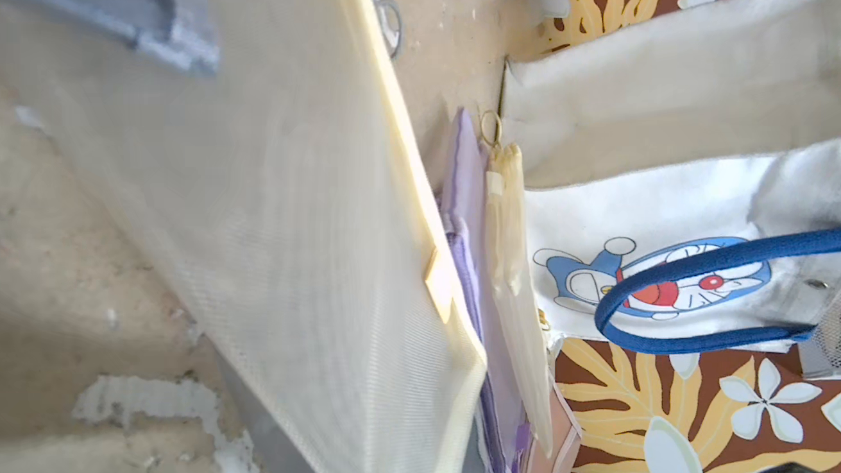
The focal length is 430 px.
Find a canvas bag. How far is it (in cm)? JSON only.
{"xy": [722, 138], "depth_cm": 29.1}
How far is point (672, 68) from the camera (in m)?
0.33
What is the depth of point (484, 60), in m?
0.33
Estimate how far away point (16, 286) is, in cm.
7.6
